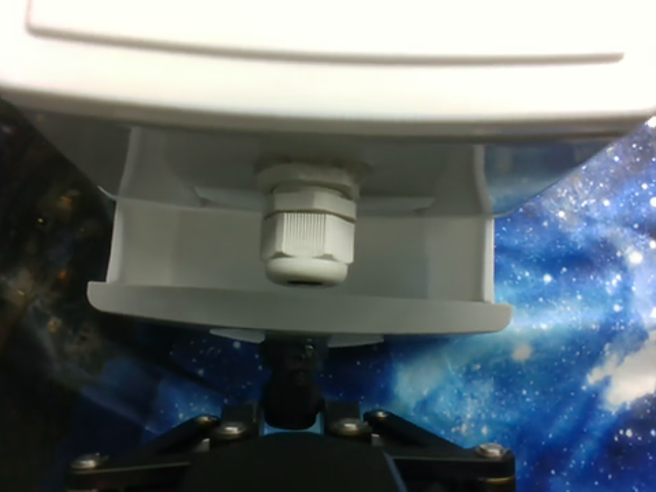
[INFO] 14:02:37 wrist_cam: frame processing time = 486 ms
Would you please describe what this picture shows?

A pale plastic housing with a ribbed fitting on its underside is seen above a dark gripper, against a backdrop with a starry space pattern.

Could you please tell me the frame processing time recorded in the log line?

The recorded frame processing time is 486 ms.

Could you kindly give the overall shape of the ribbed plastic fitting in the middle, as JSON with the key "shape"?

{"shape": "roughly cylindrical"}

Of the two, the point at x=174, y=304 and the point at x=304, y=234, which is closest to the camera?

point at x=304, y=234

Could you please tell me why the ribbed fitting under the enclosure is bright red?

The ribbed fitting is actually white, not bright red.

